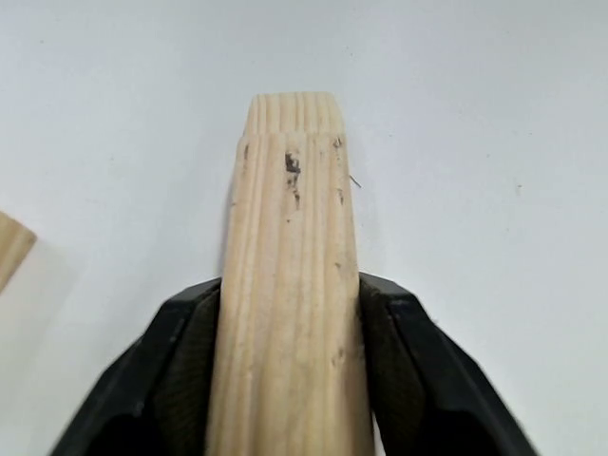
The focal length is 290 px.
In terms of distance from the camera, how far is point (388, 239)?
4.36 inches

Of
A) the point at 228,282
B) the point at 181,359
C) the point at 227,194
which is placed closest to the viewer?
the point at 181,359

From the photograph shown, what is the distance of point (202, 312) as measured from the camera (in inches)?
2.89

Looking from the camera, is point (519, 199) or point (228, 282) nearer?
point (228, 282)

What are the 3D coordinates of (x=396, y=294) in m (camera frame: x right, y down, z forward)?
(0.024, 0.010, 0.072)

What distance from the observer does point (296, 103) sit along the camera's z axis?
0.385 ft

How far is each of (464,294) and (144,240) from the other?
4.63 inches

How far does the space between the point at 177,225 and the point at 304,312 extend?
0.06 meters

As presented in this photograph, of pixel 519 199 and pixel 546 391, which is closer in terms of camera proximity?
pixel 546 391

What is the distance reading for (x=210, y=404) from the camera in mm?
73

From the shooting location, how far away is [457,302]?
0.330ft

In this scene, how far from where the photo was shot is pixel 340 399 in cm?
7.2

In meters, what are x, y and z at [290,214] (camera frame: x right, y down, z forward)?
(-0.003, -0.013, 0.096)

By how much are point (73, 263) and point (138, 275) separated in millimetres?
24

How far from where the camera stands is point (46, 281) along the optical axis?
0.10 meters

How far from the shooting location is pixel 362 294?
0.08 meters

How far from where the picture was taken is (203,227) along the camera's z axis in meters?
0.11

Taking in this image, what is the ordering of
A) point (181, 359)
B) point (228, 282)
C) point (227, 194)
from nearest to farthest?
point (181, 359) → point (228, 282) → point (227, 194)

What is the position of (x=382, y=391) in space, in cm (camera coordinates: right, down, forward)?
(2.0, 3.2, 6.8)

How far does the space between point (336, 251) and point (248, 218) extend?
0.103 feet

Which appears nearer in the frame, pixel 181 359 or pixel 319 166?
pixel 181 359

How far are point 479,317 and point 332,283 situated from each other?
55 millimetres
